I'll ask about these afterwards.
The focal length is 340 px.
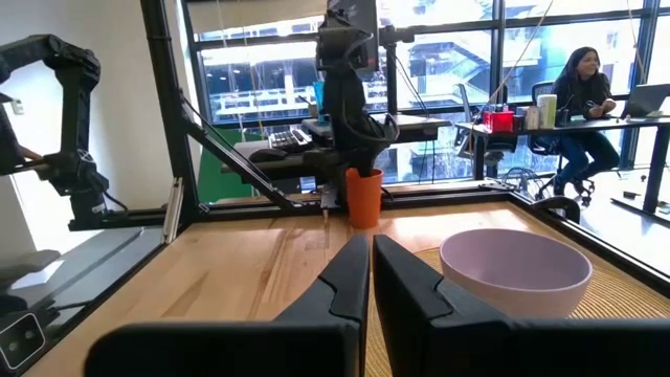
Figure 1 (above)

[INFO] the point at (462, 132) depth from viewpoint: 9.7 ft
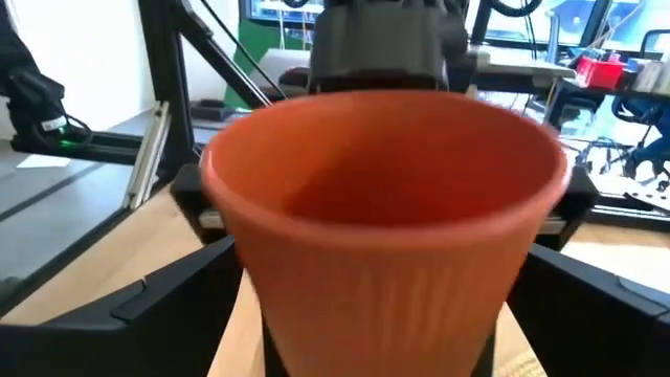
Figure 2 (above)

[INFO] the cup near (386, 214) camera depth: 0.4 ft
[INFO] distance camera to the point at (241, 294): 1.0 ft
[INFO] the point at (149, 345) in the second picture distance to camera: 0.2 ft
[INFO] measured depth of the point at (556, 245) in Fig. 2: 0.5 ft
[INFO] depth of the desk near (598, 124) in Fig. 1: 7.5 ft
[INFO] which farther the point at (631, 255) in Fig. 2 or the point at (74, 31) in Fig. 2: the point at (74, 31) in Fig. 2
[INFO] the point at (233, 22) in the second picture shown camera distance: 9.9 ft
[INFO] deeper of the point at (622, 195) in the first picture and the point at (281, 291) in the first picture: the point at (622, 195) in the first picture
